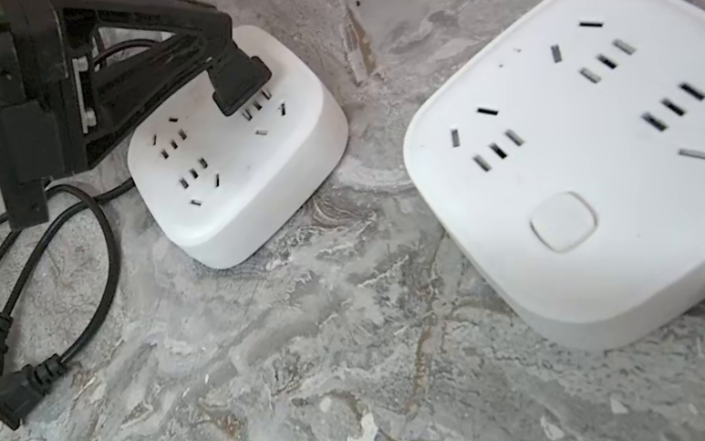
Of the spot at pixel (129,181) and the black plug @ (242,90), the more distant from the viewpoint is the spot at pixel (129,181).
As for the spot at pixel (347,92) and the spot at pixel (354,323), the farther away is the spot at pixel (347,92).
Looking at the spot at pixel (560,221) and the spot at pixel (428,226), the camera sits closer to the spot at pixel (560,221).
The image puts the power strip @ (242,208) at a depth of 0.258 m.
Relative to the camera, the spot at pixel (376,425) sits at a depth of 0.232 m.
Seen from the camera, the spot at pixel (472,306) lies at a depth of 0.236 m.
